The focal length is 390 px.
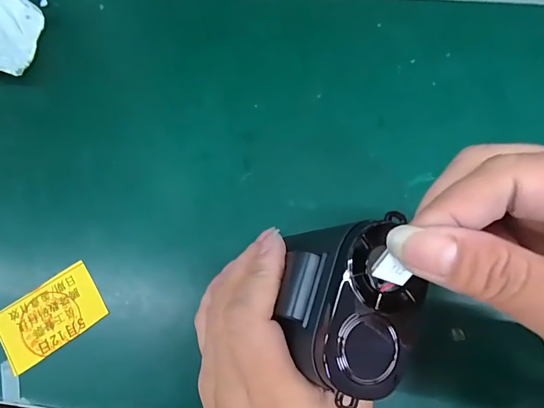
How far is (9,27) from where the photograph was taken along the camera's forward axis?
0.257 m

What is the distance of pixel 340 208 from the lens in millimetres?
249

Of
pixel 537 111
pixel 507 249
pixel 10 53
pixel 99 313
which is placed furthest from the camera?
pixel 537 111

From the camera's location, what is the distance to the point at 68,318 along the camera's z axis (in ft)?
0.701

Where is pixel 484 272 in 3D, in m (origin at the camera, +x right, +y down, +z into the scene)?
(0.064, 0.022, 0.126)

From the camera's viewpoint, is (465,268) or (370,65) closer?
(465,268)

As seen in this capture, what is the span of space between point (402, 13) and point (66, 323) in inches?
11.88

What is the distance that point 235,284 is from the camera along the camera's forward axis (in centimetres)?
16.4

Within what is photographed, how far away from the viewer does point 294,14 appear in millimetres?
294

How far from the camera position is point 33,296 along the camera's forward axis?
0.706 ft

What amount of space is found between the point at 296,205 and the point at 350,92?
0.286ft

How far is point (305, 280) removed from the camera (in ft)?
0.497

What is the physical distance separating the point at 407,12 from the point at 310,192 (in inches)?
5.78

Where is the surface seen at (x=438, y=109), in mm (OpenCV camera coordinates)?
(106, -59, 274)

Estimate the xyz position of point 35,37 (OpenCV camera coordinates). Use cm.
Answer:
(-16.5, -11.4, 26.2)

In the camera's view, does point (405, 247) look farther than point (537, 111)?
No

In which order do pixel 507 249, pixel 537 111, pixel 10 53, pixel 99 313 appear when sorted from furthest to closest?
pixel 537 111 → pixel 10 53 → pixel 99 313 → pixel 507 249

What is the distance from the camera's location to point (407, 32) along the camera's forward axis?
291 millimetres

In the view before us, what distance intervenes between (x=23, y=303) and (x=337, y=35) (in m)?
0.271

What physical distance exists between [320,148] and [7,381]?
23.8 cm

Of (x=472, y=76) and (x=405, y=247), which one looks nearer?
(x=405, y=247)

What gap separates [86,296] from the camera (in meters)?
0.218

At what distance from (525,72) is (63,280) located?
32.1 centimetres
